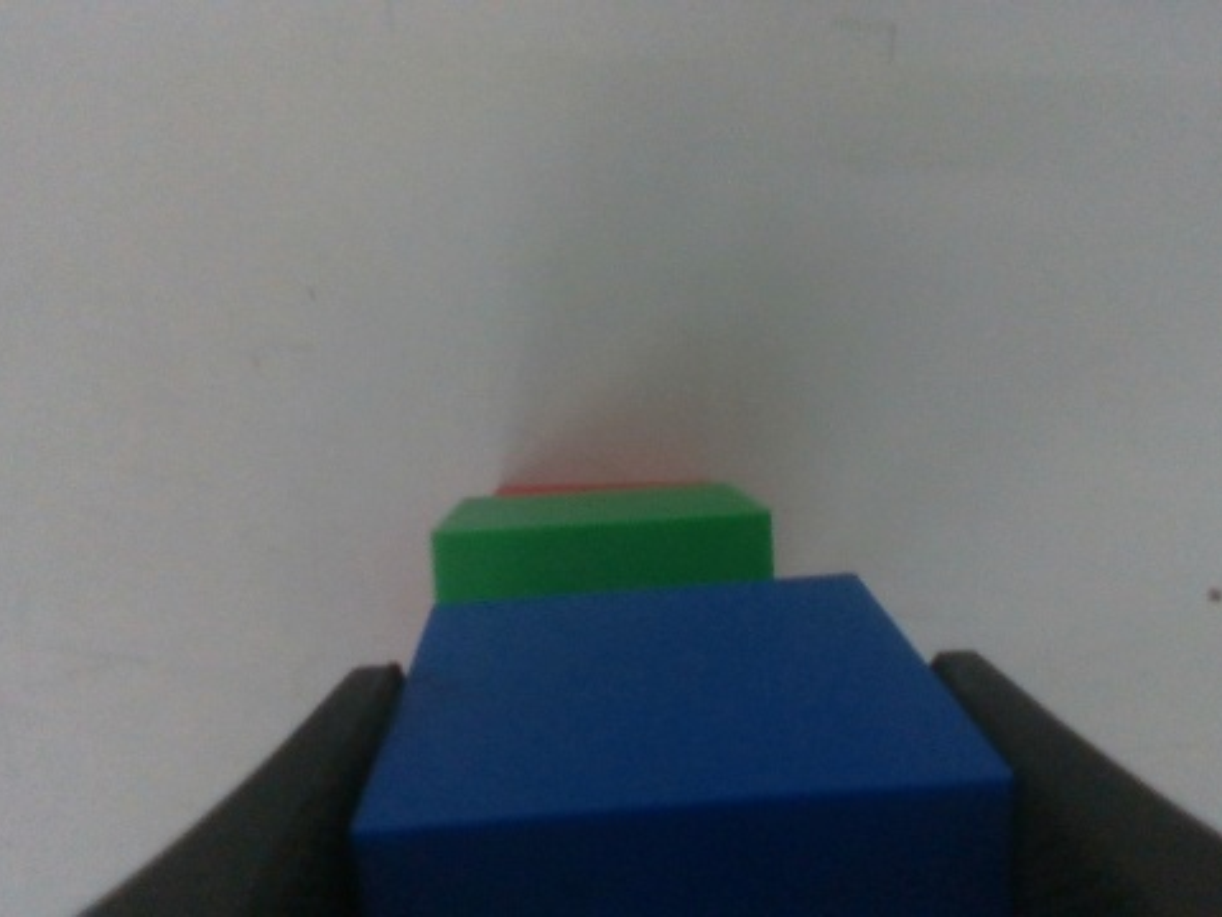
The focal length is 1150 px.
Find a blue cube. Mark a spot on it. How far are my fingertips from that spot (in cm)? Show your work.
Where the fingertips would meet: at (695, 741), depth: about 11.9 cm
Blue cube: at (693, 750), depth: about 10.6 cm
Ahead = object depth - fingertip depth = 10.6 - 11.9 = -1.3 cm
Right of the fingertips: about -0.1 cm
Down from the fingertips: about -0.2 cm
Straight-line distance = sqrt(ahead^2 + right^2 + down^2) = sqrt((-1.3)^2 + (-0.1)^2 + (-0.2)^2) = 1.3 cm
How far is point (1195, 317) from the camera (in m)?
0.278
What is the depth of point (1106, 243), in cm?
27.7
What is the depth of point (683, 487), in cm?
26.4
